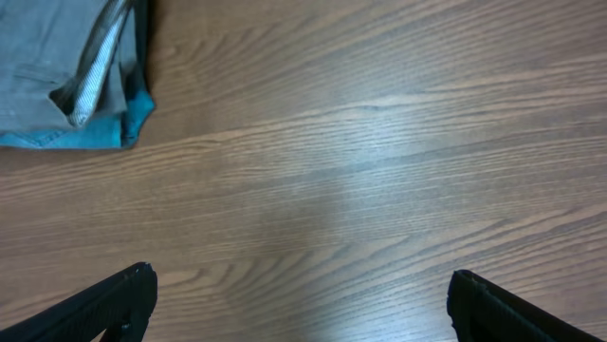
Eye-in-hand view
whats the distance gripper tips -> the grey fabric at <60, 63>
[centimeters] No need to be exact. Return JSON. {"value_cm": 32}
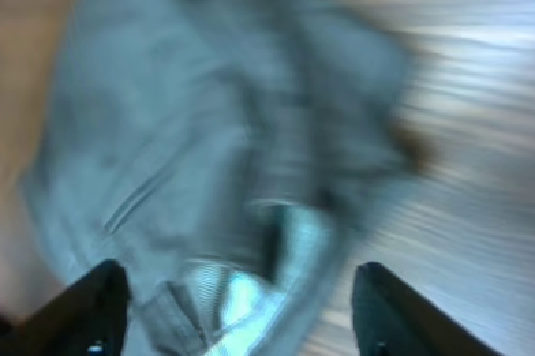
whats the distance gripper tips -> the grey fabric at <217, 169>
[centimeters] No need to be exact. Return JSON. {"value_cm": 17}
